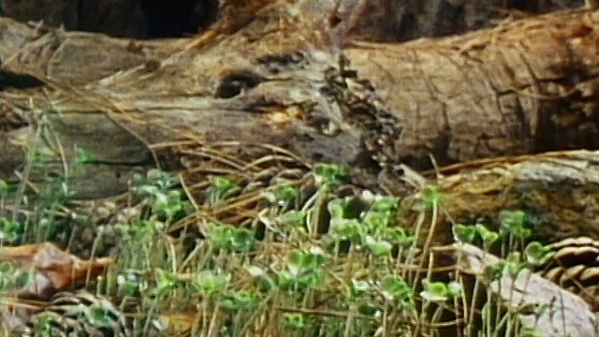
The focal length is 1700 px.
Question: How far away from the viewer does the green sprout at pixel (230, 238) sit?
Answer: 621 mm from the camera.

